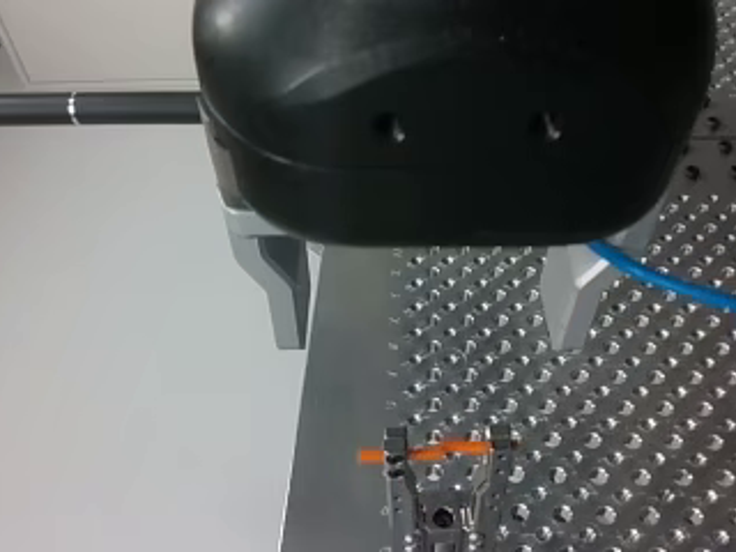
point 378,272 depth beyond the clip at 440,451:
27.1 cm.
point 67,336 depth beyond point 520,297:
86.2 cm.
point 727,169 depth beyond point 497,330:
9.0 cm.
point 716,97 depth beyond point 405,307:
13.5 cm.
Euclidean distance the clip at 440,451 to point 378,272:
27.5 cm.
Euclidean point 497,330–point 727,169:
22.8 cm.
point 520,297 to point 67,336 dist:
107.8 cm.
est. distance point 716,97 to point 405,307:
32.9 cm.
